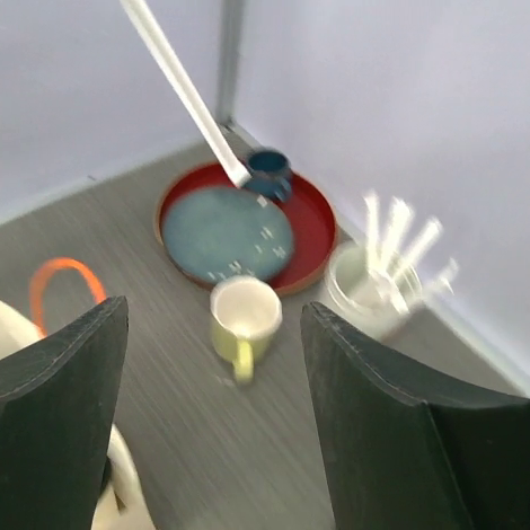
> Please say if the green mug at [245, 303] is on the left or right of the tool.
right
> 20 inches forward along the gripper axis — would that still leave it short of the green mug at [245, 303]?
no
